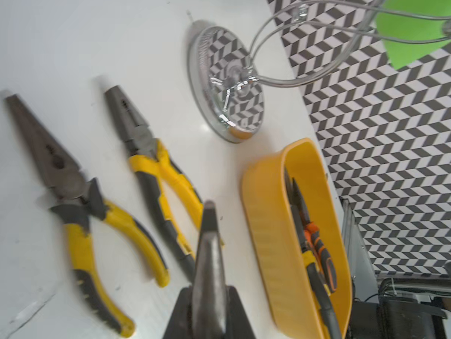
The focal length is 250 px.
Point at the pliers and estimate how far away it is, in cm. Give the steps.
Pixel: (153, 166)
Opposite edges: (141, 190), (180, 170)
Apparent span = sqrt((180 - 141)**2 + (190 - 170)**2) = 44 px
Physical span ~ 4.1 cm
Distance = focal length * physical span / apparent span = 250 * 4.1 / 44 = 23.3 cm
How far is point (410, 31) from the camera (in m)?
0.269
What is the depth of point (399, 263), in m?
0.755
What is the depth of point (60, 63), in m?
0.191
